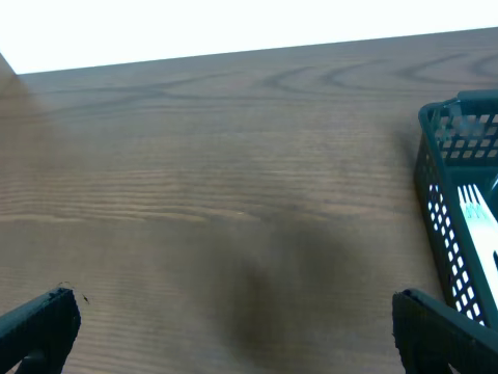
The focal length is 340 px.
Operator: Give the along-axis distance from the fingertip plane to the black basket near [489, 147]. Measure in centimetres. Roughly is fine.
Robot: 26 cm.
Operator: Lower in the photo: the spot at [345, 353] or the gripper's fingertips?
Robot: The spot at [345, 353].
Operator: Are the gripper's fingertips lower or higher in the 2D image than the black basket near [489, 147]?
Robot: Lower.
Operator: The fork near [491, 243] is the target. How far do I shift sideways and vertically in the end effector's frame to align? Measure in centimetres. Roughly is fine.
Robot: Right 25 cm / down 11 cm.
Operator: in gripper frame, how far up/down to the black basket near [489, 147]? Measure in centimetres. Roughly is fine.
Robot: Down 4 cm.
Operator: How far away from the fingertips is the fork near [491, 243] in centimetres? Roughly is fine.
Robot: 33 cm.
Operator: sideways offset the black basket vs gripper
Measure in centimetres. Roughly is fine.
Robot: Right 27 cm.
